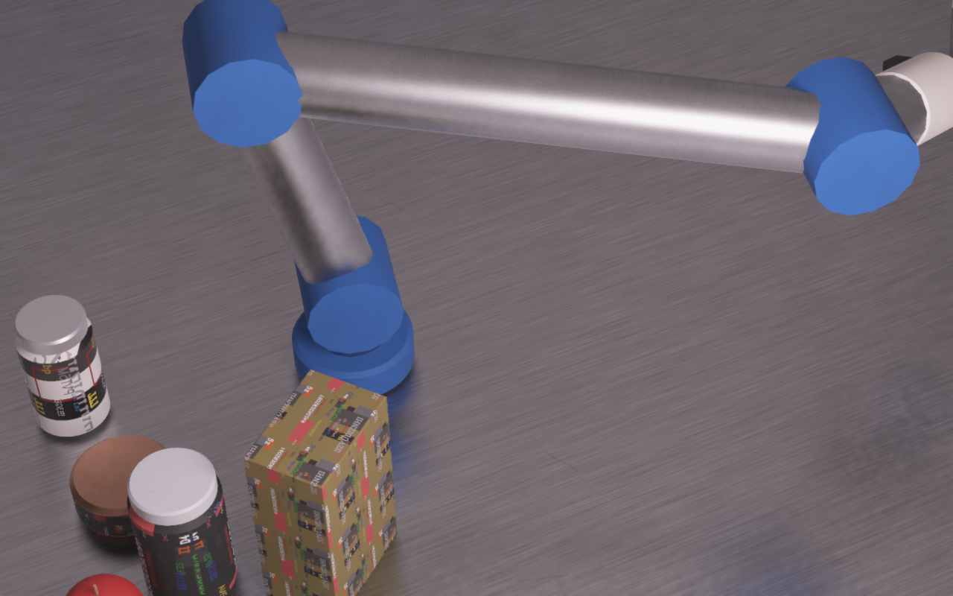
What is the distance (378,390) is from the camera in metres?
1.551

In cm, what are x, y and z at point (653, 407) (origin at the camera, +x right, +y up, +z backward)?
(15.2, -9.4, -154.5)

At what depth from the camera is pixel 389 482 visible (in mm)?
1400

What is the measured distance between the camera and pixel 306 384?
1.347m

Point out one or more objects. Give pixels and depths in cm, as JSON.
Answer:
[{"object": "box", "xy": [322, 489], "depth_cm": 127.9}]

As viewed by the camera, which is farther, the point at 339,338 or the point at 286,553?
the point at 339,338

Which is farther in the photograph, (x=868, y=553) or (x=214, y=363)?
(x=214, y=363)

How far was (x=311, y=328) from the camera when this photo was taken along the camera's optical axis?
1.493 metres

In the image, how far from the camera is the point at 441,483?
149.0cm

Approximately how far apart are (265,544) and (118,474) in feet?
0.544

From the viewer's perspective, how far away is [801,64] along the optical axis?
1.880 meters

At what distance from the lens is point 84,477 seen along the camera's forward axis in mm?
1455

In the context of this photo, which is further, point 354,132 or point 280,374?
point 354,132

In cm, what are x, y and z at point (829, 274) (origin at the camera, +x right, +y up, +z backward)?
(32.4, 2.2, -165.7)

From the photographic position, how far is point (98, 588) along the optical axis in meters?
1.345

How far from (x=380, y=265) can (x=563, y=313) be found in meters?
0.209

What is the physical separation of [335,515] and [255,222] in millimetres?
479

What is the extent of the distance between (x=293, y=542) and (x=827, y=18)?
921mm
